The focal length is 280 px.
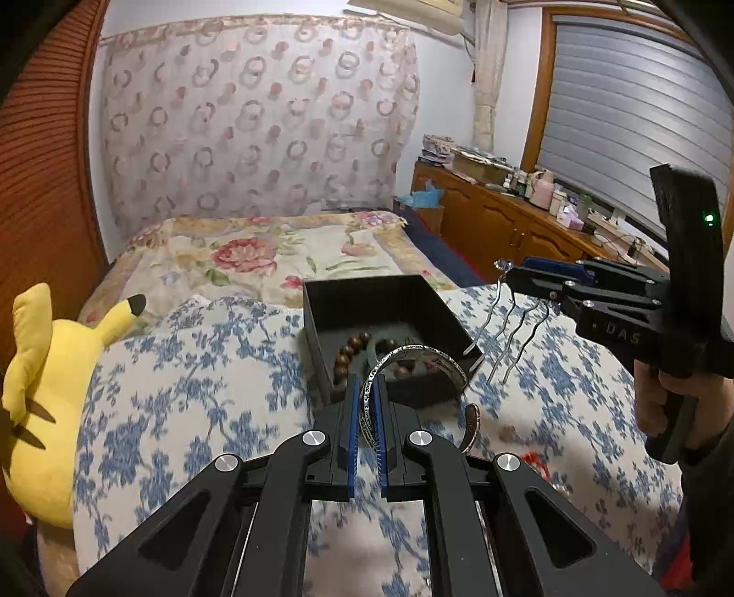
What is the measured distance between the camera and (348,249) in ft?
3.603

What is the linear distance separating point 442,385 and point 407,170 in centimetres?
223.6

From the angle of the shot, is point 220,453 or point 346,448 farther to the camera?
point 220,453

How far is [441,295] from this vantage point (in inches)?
15.02

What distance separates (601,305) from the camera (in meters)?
0.112

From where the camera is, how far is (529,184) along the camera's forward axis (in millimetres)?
1460

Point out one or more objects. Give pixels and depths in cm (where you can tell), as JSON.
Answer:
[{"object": "silver bangle", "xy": [414, 361]}, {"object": "black box", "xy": [363, 293], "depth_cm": 29.3}]

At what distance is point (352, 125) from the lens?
5.546ft

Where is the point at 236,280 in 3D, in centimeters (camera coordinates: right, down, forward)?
(-41.3, -10.2, 82.7)

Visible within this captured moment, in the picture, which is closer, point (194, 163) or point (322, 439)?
point (322, 439)

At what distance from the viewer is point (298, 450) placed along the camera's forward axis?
0.229 feet

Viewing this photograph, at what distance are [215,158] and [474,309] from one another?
6.219 feet

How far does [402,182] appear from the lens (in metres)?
2.127

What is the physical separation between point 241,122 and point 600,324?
2.028m

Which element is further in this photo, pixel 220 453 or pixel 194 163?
pixel 194 163

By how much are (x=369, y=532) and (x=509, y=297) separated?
15.13 inches

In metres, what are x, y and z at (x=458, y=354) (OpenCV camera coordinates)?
(0.083, 0.038, 0.246)

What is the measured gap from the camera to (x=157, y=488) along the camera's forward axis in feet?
0.448
